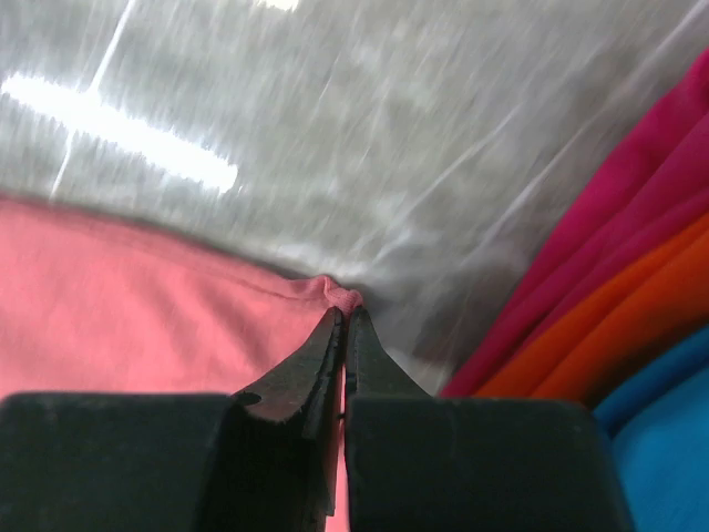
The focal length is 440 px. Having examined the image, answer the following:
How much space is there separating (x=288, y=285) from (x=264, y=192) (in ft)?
0.107

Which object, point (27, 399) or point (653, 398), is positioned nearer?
point (27, 399)

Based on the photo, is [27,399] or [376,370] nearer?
[27,399]

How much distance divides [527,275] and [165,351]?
0.437ft

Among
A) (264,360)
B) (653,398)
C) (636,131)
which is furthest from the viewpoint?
(264,360)

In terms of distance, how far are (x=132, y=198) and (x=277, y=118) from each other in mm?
56

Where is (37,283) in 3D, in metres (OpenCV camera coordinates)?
(-0.119, 0.007, 0.157)

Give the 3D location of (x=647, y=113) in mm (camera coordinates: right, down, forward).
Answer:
(73, -39, 111)

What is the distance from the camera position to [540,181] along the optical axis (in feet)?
0.411

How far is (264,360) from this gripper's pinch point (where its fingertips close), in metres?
0.038

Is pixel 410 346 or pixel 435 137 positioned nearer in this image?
pixel 435 137

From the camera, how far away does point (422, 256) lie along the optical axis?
0.140m

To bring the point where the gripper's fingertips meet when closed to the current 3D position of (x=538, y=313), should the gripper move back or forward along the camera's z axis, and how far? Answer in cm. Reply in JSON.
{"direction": "back", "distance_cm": 2.0}

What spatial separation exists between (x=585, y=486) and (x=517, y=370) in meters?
0.099

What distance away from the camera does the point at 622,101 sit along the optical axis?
4.49 inches

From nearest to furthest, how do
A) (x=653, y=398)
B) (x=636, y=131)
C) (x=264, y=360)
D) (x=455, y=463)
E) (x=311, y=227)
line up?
(x=455, y=463)
(x=653, y=398)
(x=636, y=131)
(x=311, y=227)
(x=264, y=360)

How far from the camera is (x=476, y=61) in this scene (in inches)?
4.42

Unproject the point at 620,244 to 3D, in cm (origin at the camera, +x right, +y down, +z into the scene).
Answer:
(6.5, -0.5, 11.0)

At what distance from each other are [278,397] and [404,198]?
75 mm

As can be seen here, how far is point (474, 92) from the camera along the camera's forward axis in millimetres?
116

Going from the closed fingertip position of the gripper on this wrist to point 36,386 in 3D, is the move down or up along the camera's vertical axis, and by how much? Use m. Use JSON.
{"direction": "down", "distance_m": 0.033}

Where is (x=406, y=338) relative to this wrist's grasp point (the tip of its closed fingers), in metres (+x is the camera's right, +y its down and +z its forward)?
(0.020, 0.008, 0.006)

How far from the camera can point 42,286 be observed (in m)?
0.158

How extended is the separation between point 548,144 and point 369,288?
0.229 feet

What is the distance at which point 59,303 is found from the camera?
0.161m

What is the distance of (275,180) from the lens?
0.432ft

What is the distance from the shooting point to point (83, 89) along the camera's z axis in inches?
4.86
